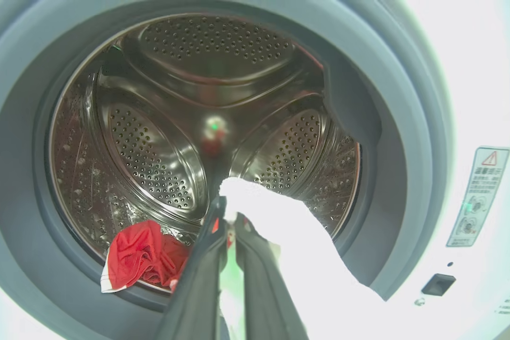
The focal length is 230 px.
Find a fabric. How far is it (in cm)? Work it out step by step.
Location: (147, 255)
Edges: (142, 222), (145, 281)
Size in pixels = sqrt((145 - 142)^2 + (281 - 222)^2) = 59 px
Real size ≈ 7.1 cm
Distance = focal length * real size / size in pixels = 230 * 7.1 / 59 = 27.7 cm
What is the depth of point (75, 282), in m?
0.22
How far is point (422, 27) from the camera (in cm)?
9.9
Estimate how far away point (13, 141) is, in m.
0.15
